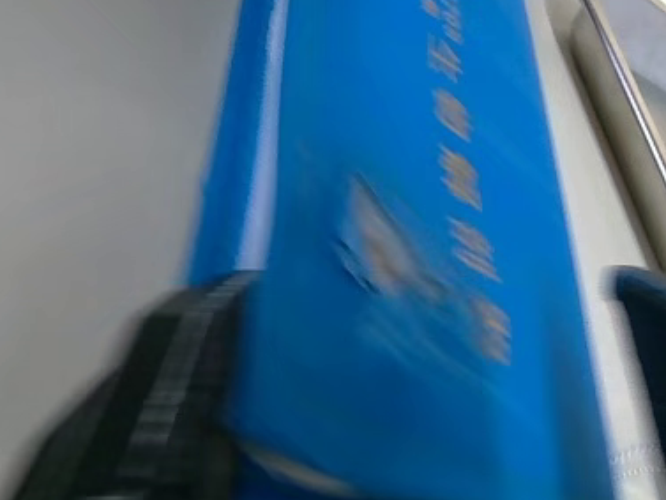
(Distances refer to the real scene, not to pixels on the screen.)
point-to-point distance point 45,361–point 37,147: 1.3in.
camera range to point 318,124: 4.5in.
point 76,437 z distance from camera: 2.7in.
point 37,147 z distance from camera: 4.1in.
